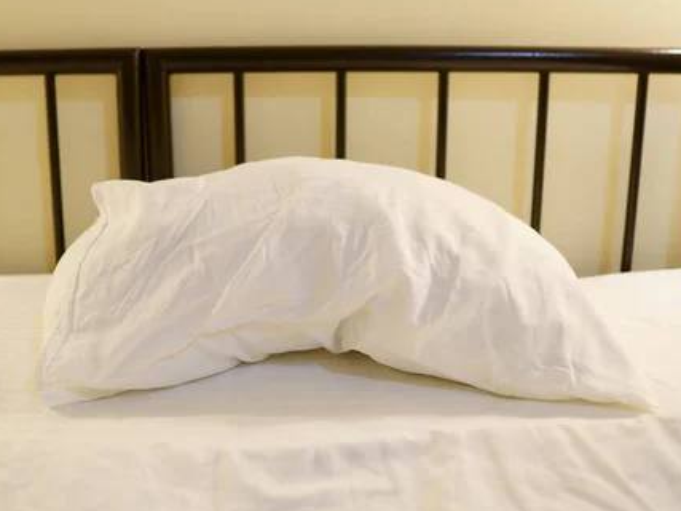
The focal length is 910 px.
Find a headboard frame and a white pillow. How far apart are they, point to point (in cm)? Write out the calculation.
Headboard frame: at (472, 61), depth ≈ 139.6 cm
White pillow: at (321, 288), depth ≈ 102.1 cm
Offset across the image ≈ 40.8 cm
Depth offset = 139.6 - 102.1 = 37.5 cm
Straight-line distance = √(offset across the image² + depth offset²) = √(40.8² + 37.5²) = 55.4 cm
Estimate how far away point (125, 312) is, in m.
1.026
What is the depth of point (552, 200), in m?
1.559
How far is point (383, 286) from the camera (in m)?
1.009
